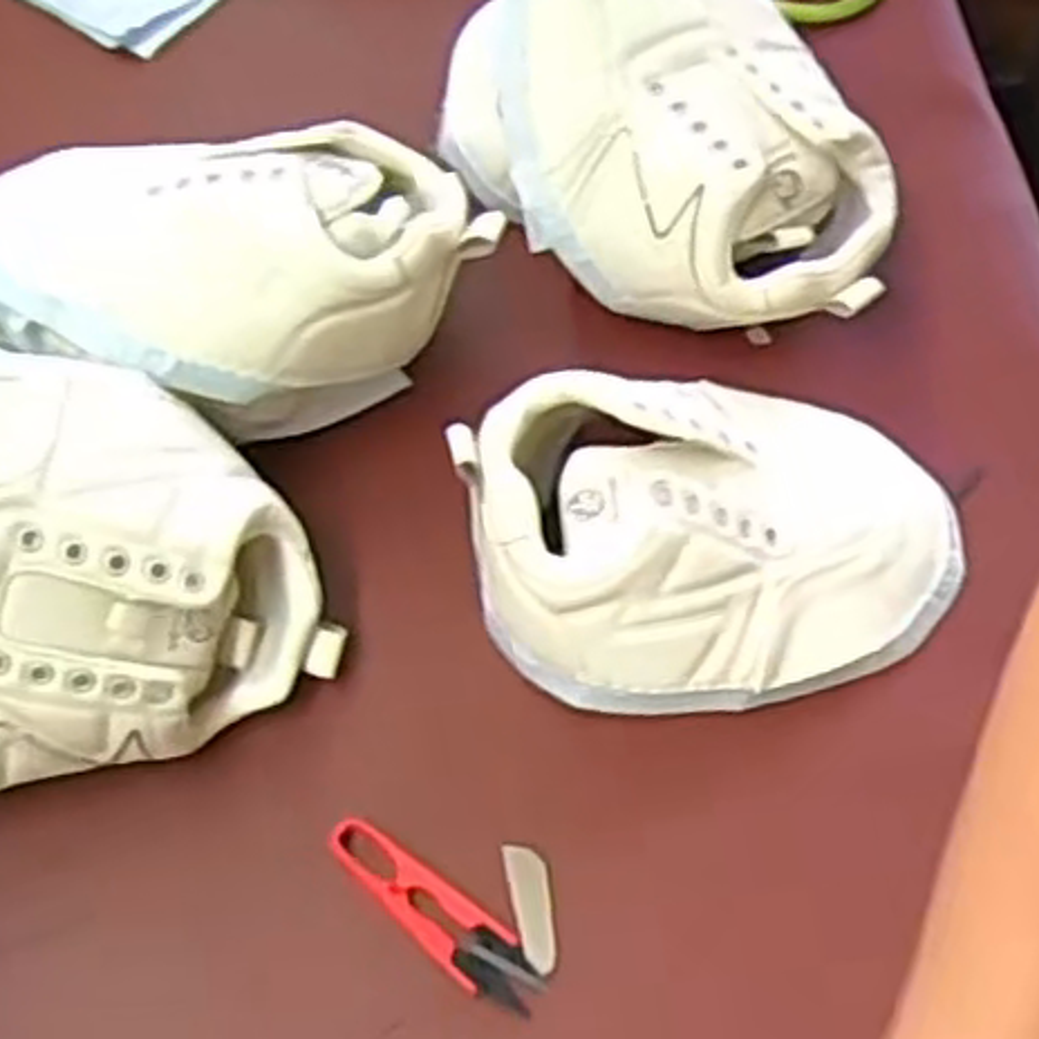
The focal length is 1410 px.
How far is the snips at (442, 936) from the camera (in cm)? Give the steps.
Edge pixels: (333, 830), (530, 1013)
Real span ≈ 10.5 cm
Span in the image = √((530 - 333)² + (1013 - 830)²) = 269 px
Depth = focal length · real span / span in the image = 1410 · 10.5 / 269 = 55.0 cm
